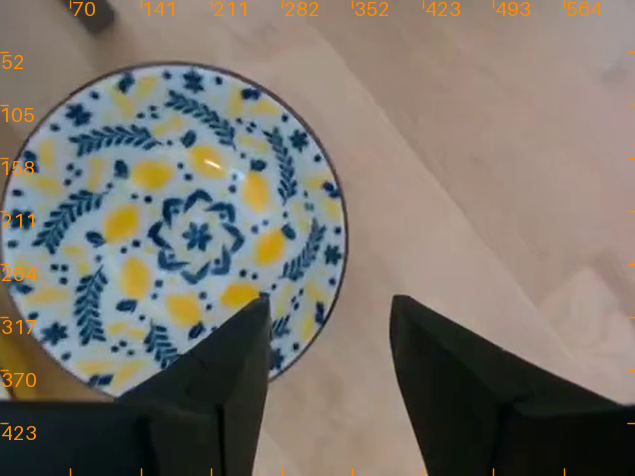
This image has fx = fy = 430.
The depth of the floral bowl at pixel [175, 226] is 19 cm.
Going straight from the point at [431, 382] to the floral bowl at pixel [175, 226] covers 14 cm.
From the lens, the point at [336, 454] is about 20 cm away.
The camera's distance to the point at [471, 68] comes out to 21 cm.
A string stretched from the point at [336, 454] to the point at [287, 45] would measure 20 cm.
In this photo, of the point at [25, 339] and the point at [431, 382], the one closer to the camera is the point at [431, 382].
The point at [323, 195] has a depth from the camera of 15 cm.
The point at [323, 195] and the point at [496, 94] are 11 cm apart.
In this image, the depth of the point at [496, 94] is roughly 21 cm.
